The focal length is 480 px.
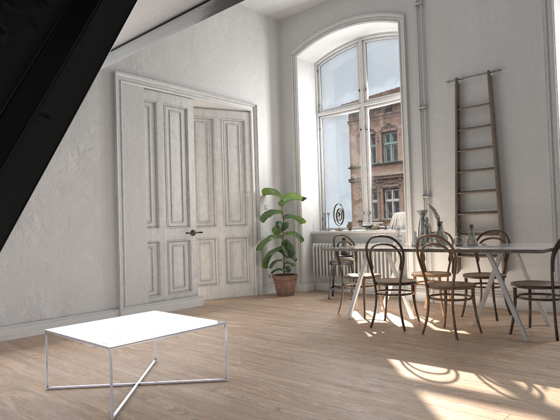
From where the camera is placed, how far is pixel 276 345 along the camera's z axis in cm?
421

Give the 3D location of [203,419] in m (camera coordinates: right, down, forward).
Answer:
(-0.41, 1.11, 2.61)

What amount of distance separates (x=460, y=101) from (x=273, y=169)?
3017 millimetres

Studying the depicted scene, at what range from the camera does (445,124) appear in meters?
6.12

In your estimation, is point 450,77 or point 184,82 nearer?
point 450,77

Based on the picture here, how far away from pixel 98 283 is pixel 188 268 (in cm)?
130

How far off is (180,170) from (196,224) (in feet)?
3.07

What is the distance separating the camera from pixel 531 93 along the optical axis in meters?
5.46

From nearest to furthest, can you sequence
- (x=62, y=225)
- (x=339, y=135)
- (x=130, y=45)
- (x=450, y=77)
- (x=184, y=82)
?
(x=130, y=45) < (x=62, y=225) < (x=450, y=77) < (x=184, y=82) < (x=339, y=135)

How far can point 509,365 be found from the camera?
343cm

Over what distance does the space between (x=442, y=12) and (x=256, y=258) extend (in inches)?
167

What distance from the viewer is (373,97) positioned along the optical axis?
7.39 meters

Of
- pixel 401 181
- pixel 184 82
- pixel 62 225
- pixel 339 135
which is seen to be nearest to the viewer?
pixel 62 225

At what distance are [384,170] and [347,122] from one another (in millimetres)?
1044

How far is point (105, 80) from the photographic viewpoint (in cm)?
567

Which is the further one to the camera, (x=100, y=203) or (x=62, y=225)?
(x=100, y=203)

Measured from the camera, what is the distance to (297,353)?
3.93m

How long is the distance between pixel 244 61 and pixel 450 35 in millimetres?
2980

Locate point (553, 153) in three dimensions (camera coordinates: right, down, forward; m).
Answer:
(2.98, -0.66, 5.30)

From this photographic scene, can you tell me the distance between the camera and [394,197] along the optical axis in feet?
23.5

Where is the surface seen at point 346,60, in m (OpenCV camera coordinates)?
(1.06, -2.45, 7.72)

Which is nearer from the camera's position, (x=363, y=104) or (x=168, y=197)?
(x=168, y=197)

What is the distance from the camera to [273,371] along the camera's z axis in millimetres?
3444
